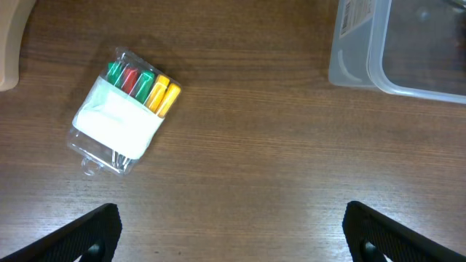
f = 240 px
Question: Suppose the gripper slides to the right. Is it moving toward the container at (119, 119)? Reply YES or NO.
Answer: NO.

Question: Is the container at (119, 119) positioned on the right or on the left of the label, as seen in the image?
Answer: Left.

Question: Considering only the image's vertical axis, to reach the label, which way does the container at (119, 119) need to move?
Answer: Up.

